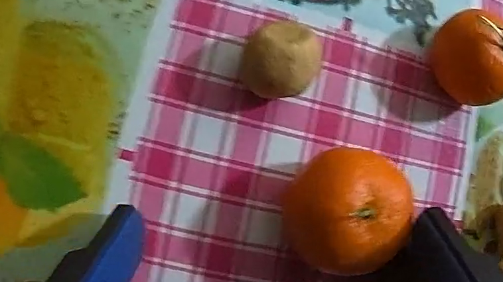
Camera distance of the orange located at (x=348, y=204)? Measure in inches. 4.2 inches or so.
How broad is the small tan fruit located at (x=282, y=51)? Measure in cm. About 2.5 centimetres, judging by the image.
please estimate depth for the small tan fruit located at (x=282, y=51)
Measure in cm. About 12.0 centimetres from the camera.
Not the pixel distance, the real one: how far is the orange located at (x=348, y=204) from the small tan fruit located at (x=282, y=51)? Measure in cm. The distance is about 4.8 centimetres.
